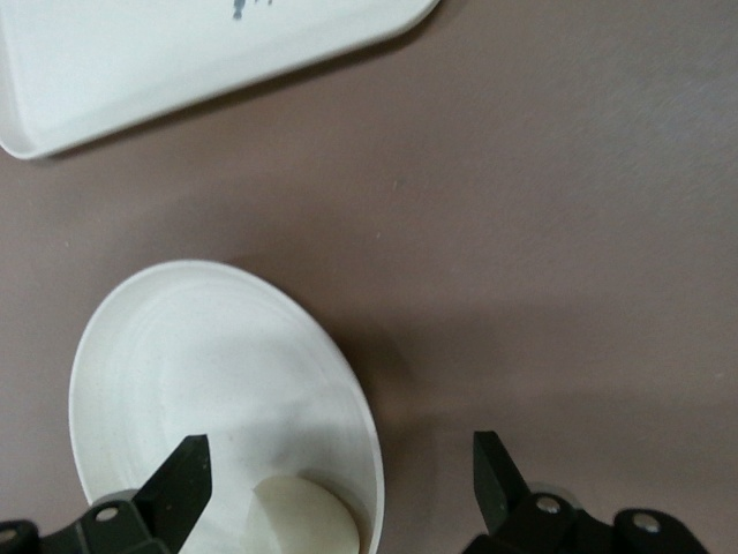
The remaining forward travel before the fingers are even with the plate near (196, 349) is 0.071 metres.
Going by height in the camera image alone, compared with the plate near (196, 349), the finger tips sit lower.
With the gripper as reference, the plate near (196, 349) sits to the left.
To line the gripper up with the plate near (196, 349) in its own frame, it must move 0.015 metres up.
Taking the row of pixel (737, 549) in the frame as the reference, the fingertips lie above it.
